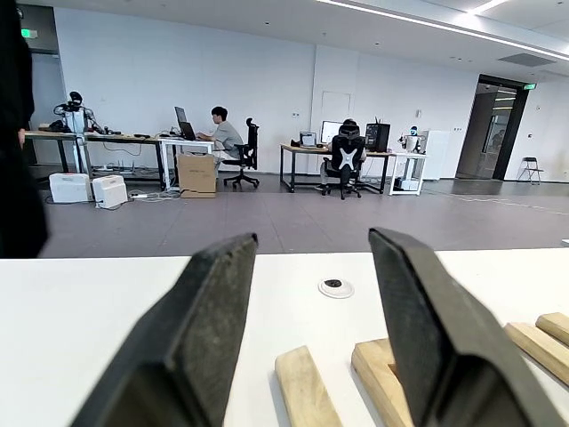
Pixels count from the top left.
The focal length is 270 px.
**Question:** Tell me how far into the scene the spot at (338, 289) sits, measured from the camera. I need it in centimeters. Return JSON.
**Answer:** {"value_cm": 44.7}

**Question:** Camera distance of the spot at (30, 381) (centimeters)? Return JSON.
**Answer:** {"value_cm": 25.1}

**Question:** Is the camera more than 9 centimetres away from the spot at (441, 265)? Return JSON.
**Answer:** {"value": false}

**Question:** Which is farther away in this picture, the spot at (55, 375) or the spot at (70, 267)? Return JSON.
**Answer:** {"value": "spot at (70, 267)"}

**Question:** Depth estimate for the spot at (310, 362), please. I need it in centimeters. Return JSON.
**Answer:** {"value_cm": 26.5}

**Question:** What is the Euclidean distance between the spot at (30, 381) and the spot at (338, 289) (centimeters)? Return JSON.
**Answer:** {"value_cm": 38.0}

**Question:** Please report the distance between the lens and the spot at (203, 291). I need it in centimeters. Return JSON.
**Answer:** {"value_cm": 6.1}

